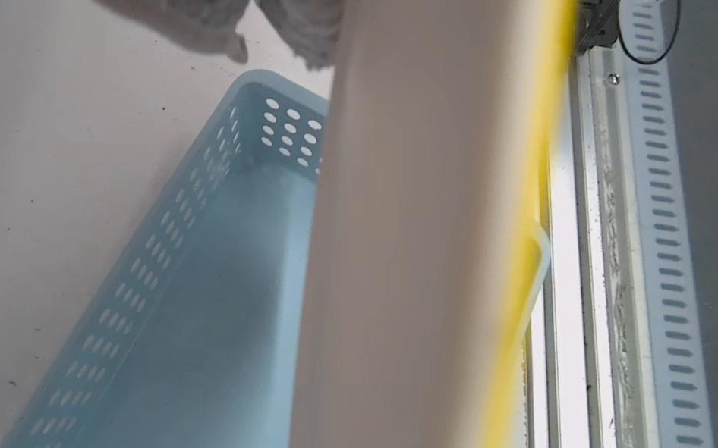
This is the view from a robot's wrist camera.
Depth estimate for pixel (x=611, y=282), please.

It's 42 centimeters away.

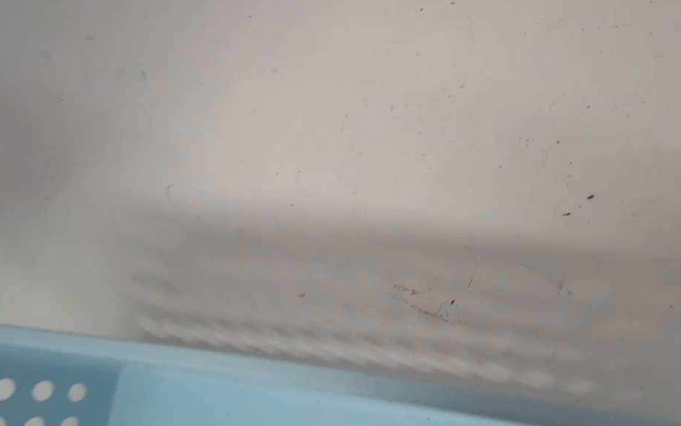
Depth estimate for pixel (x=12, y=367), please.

It's 21 centimeters away.

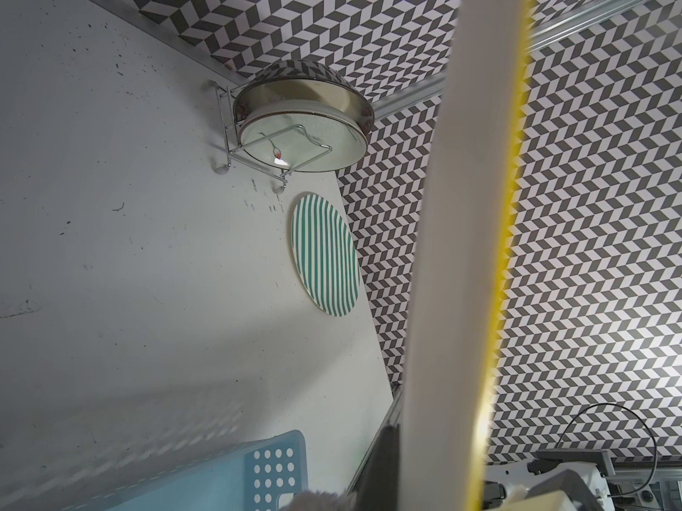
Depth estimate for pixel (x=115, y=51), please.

It's 38 centimeters away.

